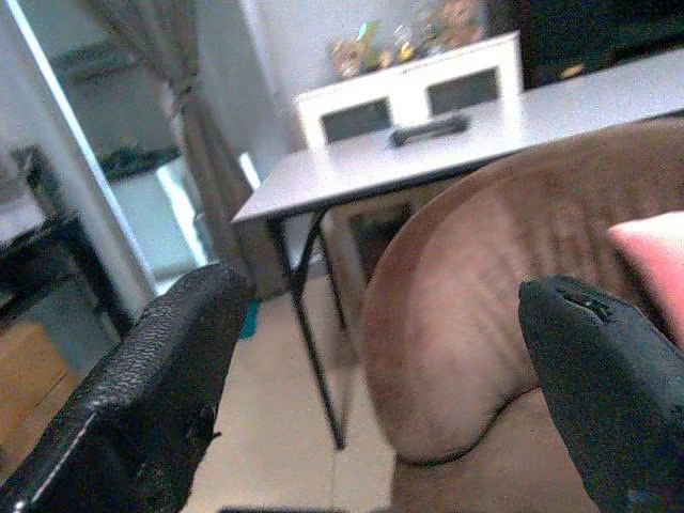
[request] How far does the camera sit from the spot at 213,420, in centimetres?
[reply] 7.7
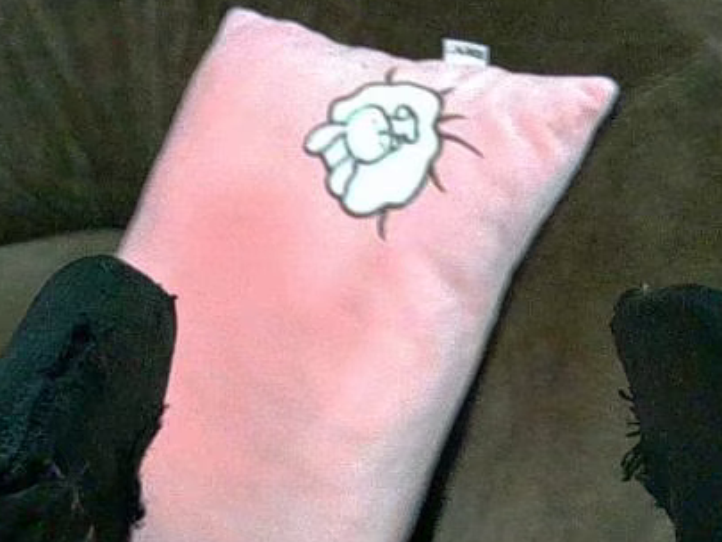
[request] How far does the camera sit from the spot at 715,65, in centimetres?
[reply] 38.2
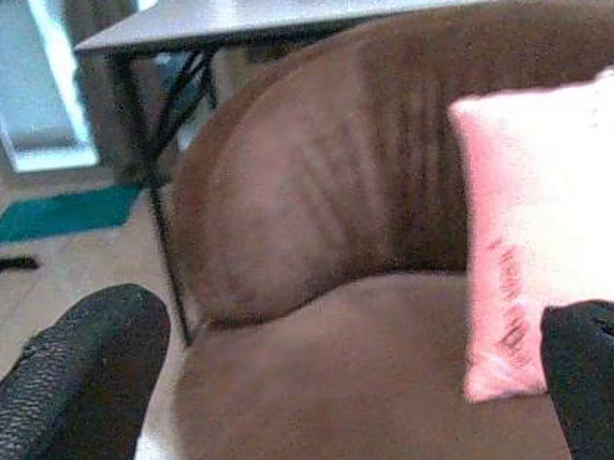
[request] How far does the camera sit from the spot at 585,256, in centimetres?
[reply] 64.3
